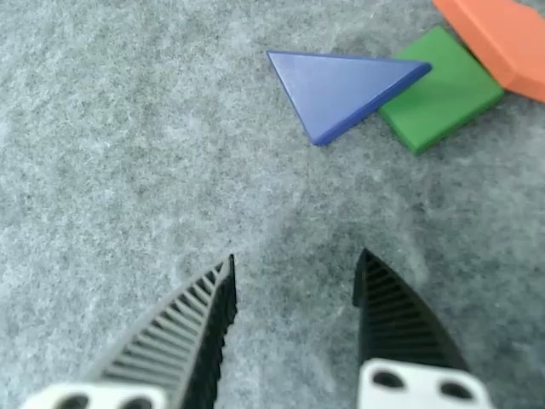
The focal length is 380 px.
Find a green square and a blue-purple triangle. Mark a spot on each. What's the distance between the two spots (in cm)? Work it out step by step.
Green square: at (444, 97), depth ≈ 13.7 cm
Blue-purple triangle: at (341, 81), depth ≈ 14.3 cm
Offset in the image plane ≈ 3.6 cm
Depth offset = 14.3 - 13.7 = 0.6 cm
Distance = sqrt(offset in the image plane^2 + depth offset^2) = sqrt(3.6^2 + 0.6^2) = 3.6 cm
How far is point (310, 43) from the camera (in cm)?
16.8
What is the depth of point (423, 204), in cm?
14.3
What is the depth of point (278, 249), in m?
0.15
